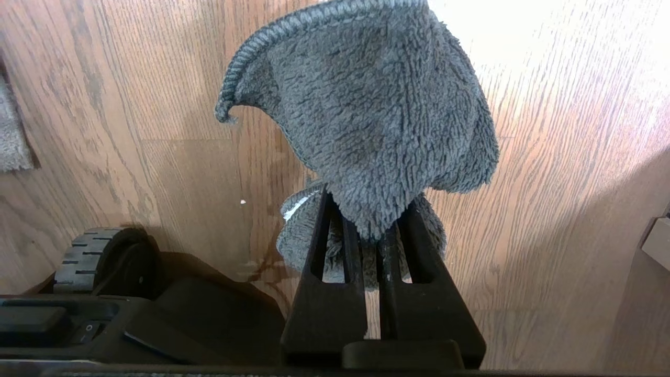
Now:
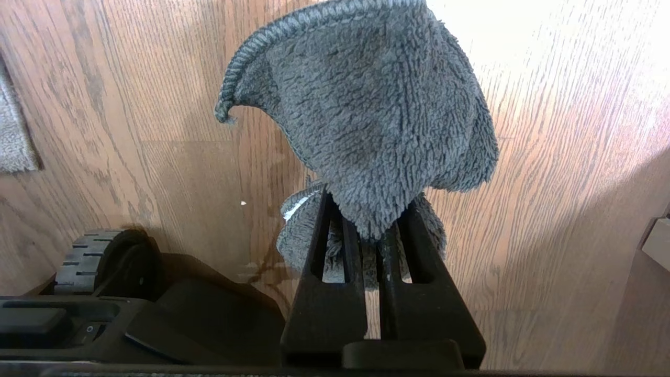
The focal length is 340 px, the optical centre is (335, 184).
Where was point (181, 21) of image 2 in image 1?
[181, 19]
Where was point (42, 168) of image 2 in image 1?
[37, 167]
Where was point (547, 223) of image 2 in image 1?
[547, 223]
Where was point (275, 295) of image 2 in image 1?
[275, 294]
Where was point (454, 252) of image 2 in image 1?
[454, 251]
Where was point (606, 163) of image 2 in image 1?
[607, 162]
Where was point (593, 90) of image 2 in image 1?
[594, 89]
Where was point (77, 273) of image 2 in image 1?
[77, 272]
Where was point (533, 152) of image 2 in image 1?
[533, 151]
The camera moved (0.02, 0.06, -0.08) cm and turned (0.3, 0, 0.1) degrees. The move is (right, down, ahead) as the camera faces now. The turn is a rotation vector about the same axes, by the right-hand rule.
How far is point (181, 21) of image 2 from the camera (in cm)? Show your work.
Match in image 1: (181, 19)
Lens distortion: small
With the camera's turn undone = (181, 19) rotated by (-0.3, 0, -0.1) degrees = (181, 21)
Disparity in x = 181 - 181 = 0 px, too small to triangulate
Depth by eye ≈ 38.9 cm
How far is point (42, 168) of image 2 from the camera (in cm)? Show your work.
Match in image 1: (37, 167)
Lens distortion: small
With the camera's turn undone = (37, 167) rotated by (-0.3, 0, -0.1) degrees = (37, 169)
Disparity in x = 37 - 42 = -5 px, too small to triangulate
Depth by eye ≈ 47.1 cm
